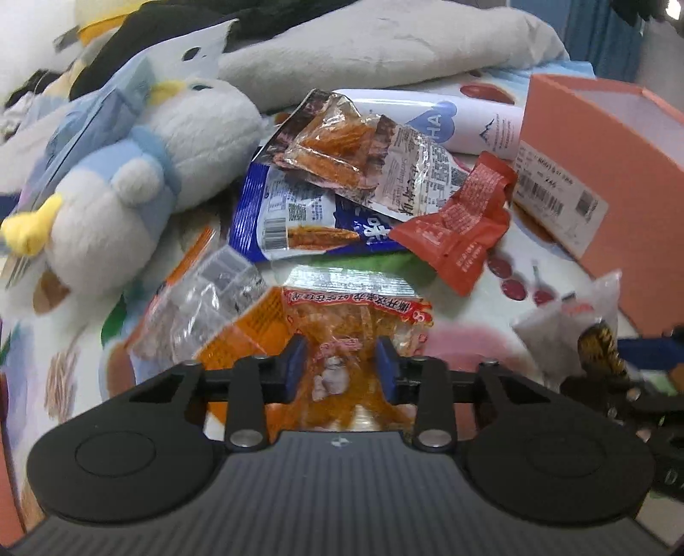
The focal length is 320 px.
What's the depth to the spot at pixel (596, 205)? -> 169 mm
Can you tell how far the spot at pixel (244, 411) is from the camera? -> 70 mm
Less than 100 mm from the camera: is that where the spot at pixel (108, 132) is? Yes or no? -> no
